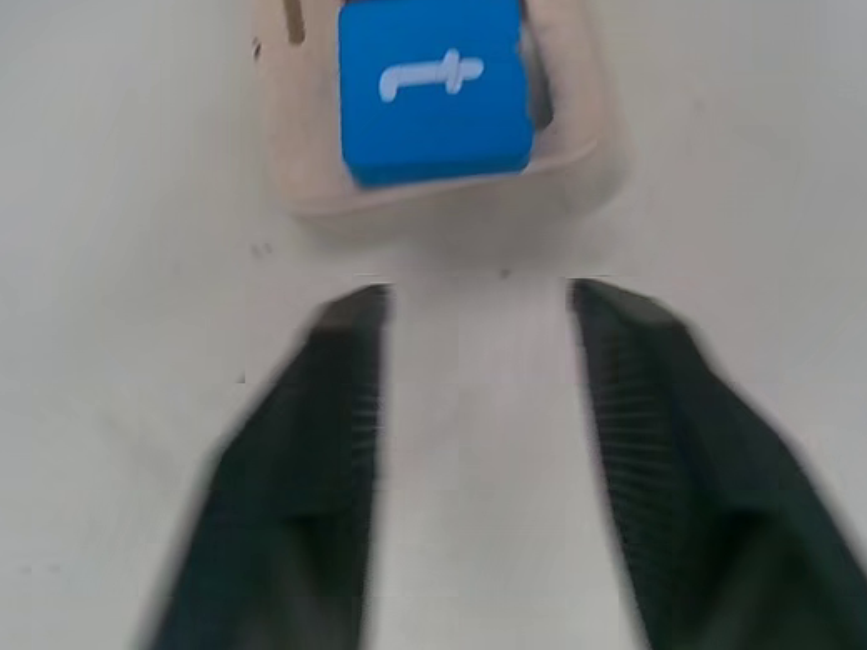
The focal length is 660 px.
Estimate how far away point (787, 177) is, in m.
0.13
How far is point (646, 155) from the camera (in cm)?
13.3
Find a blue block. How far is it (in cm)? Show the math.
Location: (434, 90)
Opposite edges: (340, 95), (526, 77)
Size in the image = √((526 − 340)² + (95 − 77)²) = 187 px
Physical size ≈ 3.3 cm
Depth = focal length × physical size / size in the image = 660 × 3.3 / 187 = 11.6 cm
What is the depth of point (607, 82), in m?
0.13
